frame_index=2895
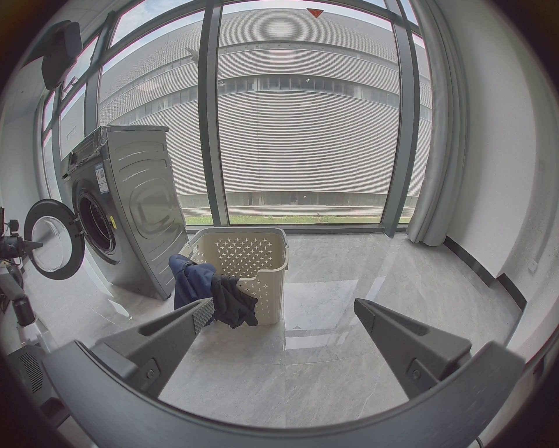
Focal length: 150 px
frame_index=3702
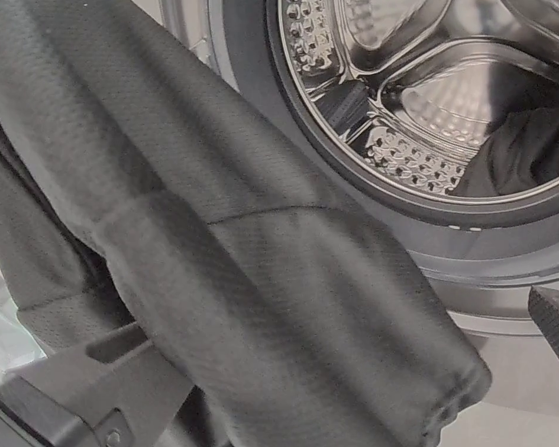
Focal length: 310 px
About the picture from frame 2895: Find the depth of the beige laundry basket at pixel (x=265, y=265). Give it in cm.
70.6 cm

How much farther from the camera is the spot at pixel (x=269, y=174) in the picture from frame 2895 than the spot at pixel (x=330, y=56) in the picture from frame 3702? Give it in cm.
66.8 cm

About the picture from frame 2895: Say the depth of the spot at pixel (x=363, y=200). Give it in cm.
122.2 cm

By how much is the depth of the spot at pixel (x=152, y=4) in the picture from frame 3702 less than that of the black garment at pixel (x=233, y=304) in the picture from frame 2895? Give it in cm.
15.4 cm

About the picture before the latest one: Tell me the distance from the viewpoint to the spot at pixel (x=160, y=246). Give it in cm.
62.2 cm

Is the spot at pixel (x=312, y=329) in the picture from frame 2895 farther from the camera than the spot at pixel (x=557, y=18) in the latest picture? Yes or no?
Yes

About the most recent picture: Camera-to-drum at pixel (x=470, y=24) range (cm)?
28.2 cm

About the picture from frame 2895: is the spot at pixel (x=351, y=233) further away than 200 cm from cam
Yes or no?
No

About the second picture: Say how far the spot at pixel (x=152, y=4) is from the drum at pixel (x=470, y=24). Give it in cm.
37.8 cm

